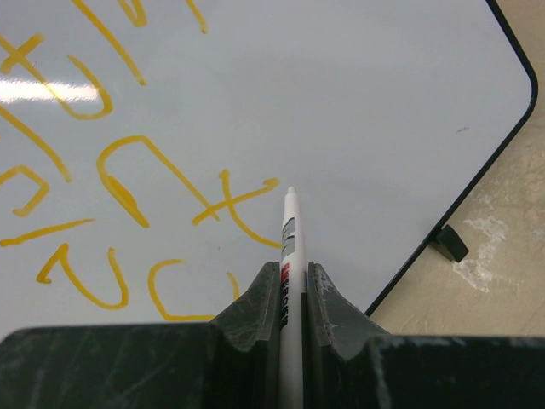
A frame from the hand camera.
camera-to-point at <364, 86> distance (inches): 8.9
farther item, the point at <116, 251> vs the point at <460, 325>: point at <460, 325>
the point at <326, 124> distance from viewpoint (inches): 8.9
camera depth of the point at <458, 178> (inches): 10.2
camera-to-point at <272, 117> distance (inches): 8.6
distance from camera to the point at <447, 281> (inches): 11.1
